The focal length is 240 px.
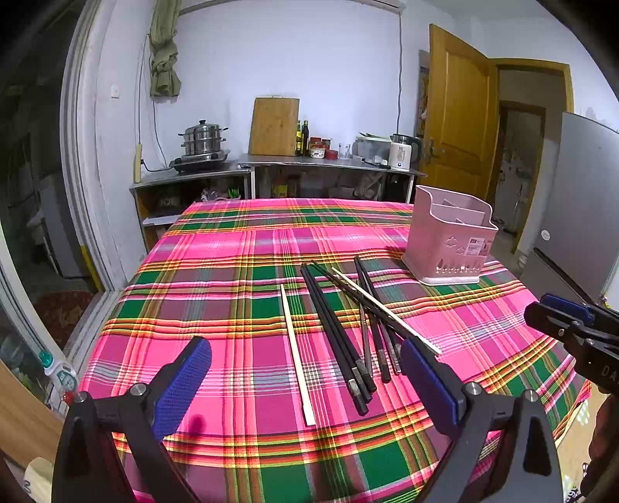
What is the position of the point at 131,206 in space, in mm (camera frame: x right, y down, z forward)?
(-1031, -376, 1085)

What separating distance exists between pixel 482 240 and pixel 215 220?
552 mm

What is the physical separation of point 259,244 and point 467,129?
188.0cm

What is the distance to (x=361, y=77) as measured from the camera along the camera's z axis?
1317mm

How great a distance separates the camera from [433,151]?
135.2cm

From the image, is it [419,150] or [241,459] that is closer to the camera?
[241,459]

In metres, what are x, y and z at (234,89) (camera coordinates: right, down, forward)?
(-0.509, -1.273, 1.261)

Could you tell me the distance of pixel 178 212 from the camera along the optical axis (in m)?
1.297

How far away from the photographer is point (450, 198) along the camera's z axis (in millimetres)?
370

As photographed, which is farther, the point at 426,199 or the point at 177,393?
the point at 426,199

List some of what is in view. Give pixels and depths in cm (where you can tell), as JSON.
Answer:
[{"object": "pink divided utensil basket", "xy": [450, 240], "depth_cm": 31.1}, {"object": "plaid tablecloth", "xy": [231, 252], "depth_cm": 39.9}, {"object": "grey fridge", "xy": [580, 201]}]

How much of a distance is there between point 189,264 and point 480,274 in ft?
1.782

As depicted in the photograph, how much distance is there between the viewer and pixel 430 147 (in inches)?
52.48

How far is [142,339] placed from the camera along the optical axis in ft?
0.746

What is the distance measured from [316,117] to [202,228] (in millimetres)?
1447

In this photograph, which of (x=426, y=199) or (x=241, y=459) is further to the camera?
(x=426, y=199)

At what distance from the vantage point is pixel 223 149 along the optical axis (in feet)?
4.451

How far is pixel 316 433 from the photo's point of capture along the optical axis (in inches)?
6.61
